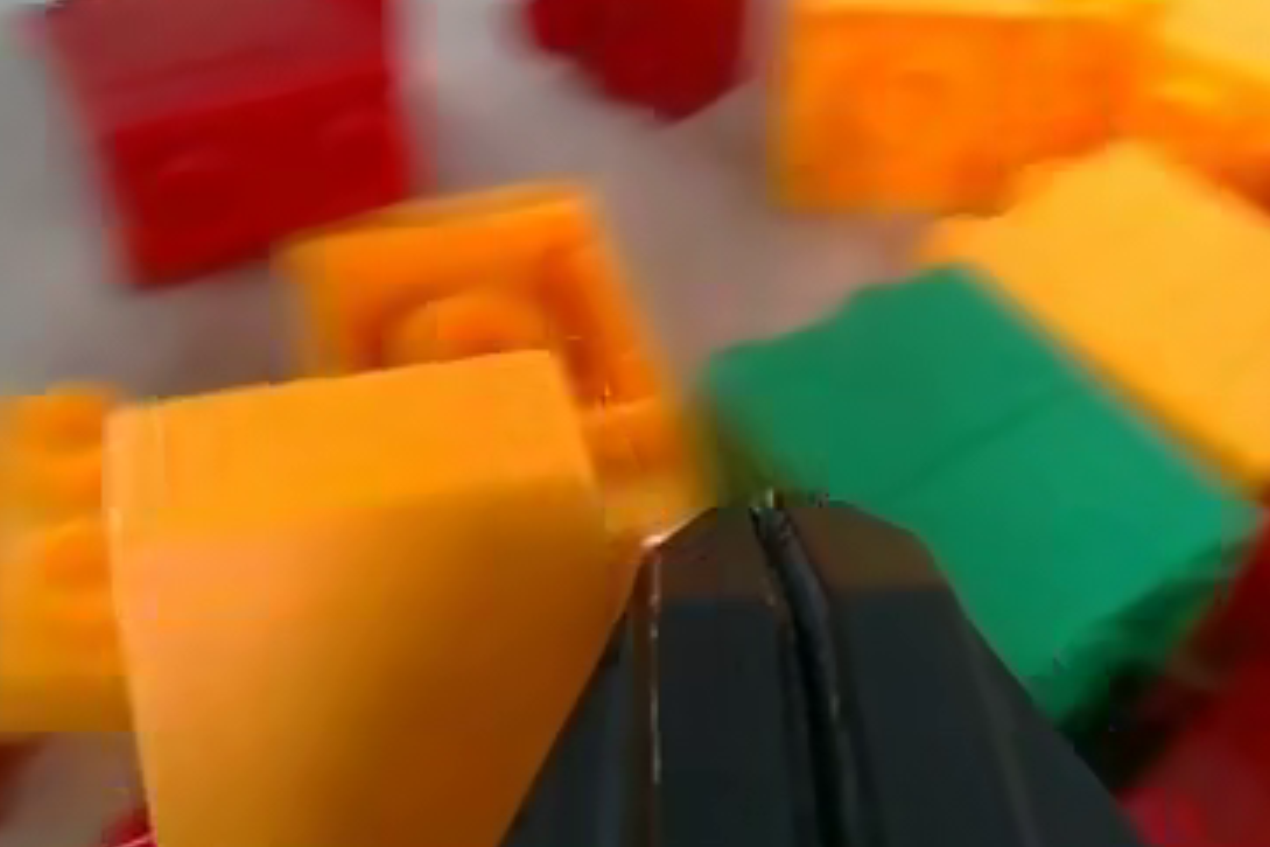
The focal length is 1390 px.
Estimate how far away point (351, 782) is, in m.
0.09
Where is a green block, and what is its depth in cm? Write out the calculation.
Location: (995, 470)
Opposite edges: (792, 334), (1191, 624)
Span in pixels = sqrt((1191 - 792)^2 + (624 - 334)^2) = 493 px
Real span ≈ 4.4 cm
Distance from the camera = focal length * real span / span in pixels = 1390 * 4.4 / 493 = 12.4 cm
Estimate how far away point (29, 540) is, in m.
0.12
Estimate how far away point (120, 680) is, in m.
0.11
